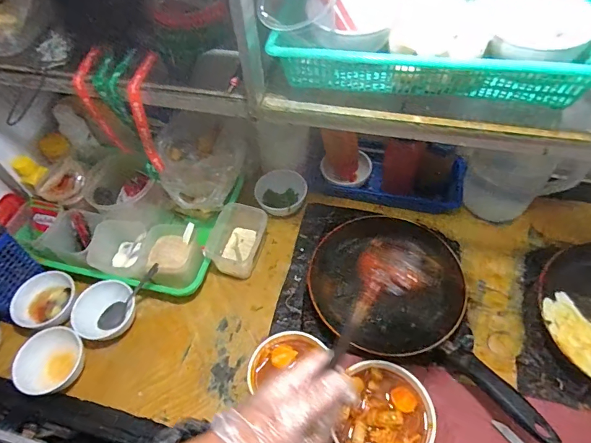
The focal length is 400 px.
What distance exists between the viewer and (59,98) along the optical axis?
0.727m

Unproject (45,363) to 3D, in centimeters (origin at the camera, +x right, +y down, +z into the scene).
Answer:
(-37.4, 21.2, 59.9)

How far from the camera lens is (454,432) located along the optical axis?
51.7 centimetres

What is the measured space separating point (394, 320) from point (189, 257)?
13.17 inches

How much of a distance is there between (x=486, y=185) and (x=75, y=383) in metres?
0.730

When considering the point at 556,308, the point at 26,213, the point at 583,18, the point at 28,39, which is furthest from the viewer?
the point at 26,213

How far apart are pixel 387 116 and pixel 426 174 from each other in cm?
36.1

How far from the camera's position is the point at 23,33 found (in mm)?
470

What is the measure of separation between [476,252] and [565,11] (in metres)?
0.414

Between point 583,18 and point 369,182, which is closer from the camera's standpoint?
point 583,18

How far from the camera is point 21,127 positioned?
27.30 inches

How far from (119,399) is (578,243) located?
2.525ft

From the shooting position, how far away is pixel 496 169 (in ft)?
2.227

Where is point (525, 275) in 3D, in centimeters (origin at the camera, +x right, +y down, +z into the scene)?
(37.2, 8.7, 64.7)

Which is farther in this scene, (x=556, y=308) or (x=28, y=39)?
(x=556, y=308)

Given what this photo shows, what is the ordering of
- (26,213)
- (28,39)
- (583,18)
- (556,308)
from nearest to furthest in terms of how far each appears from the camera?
1. (583,18)
2. (28,39)
3. (556,308)
4. (26,213)

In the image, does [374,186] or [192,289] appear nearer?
[192,289]

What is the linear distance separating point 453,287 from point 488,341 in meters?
0.092

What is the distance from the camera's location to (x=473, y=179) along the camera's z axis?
70.0 centimetres

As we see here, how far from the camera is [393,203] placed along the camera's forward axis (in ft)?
2.438

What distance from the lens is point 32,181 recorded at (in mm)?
708

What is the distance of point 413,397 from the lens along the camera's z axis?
50.4 cm

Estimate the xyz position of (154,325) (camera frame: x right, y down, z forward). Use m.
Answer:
(-0.224, 0.166, 0.636)
